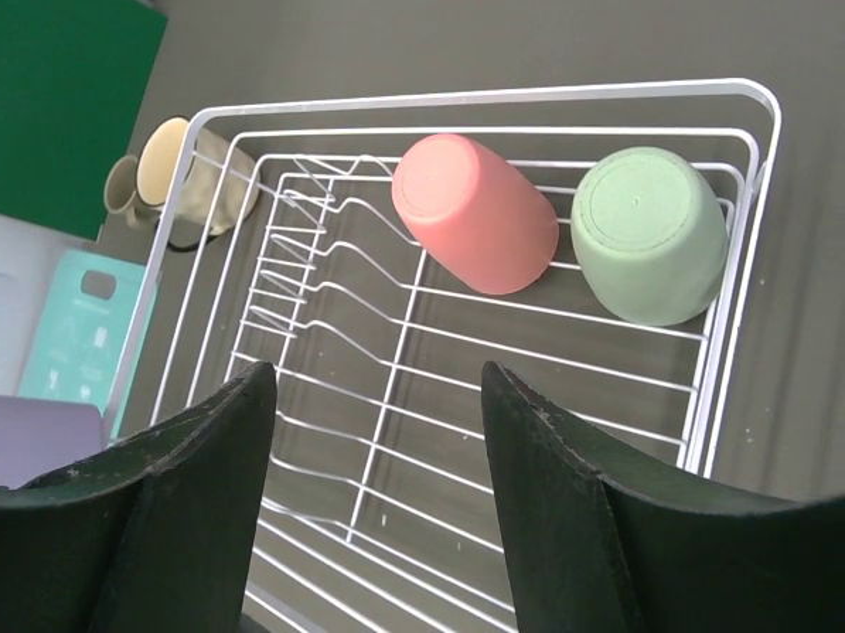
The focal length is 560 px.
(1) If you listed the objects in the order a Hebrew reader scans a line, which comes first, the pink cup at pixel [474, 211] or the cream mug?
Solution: the pink cup
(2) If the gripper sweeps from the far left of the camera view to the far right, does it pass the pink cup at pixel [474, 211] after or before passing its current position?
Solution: after
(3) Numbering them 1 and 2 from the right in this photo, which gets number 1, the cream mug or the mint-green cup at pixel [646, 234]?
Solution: the mint-green cup
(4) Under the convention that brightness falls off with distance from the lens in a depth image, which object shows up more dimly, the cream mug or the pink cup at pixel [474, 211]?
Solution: the cream mug
